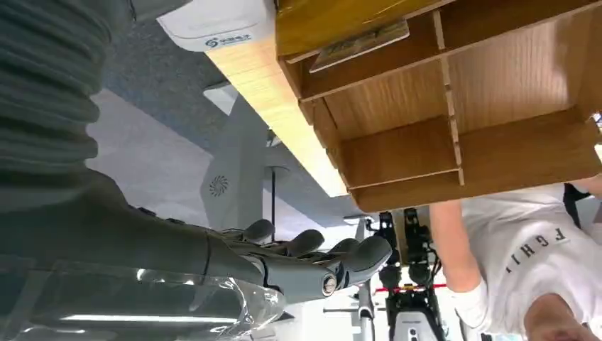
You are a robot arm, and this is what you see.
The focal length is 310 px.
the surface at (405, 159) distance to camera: 276 mm
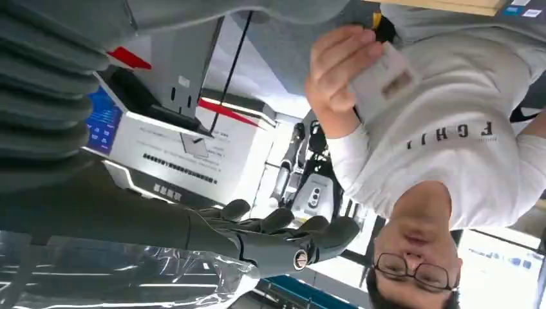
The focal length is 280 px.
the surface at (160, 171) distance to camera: 5798 mm
